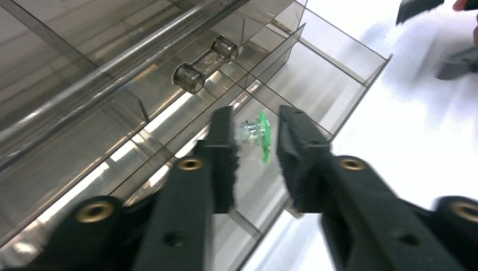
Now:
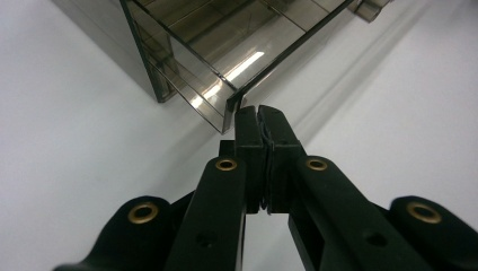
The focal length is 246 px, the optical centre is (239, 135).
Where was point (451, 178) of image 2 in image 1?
out of view
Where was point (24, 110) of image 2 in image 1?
out of view
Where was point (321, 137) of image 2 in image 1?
out of view
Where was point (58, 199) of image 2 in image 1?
out of view
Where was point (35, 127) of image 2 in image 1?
out of view
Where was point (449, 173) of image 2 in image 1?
out of view
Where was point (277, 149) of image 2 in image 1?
on the gripper
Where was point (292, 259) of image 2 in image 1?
out of view
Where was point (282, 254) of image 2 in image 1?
out of view
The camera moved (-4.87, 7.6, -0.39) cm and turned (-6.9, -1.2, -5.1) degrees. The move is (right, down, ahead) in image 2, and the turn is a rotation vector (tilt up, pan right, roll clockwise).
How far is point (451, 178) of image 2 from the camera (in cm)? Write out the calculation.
Match in image 1: out of view, so can't triangulate
Depth ≈ 15.8 cm
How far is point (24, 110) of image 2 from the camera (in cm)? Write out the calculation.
Match in image 1: out of view, so can't triangulate
Depth ≈ 14.4 cm
